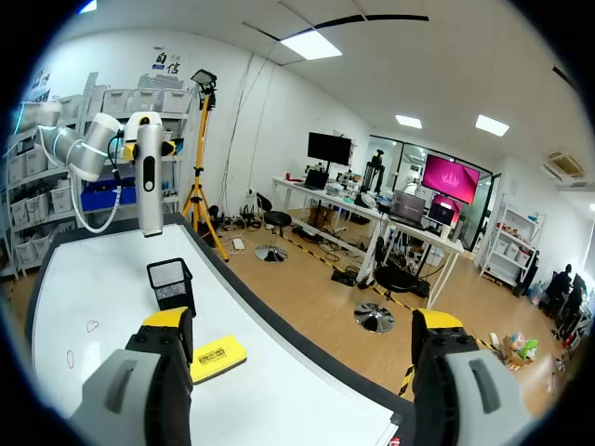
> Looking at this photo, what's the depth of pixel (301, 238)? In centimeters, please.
275.6
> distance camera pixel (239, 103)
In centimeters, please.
228.3
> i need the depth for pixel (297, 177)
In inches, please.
145.4
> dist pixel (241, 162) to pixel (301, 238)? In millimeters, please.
1439
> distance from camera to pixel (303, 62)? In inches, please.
90.7
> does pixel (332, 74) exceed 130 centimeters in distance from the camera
Yes.
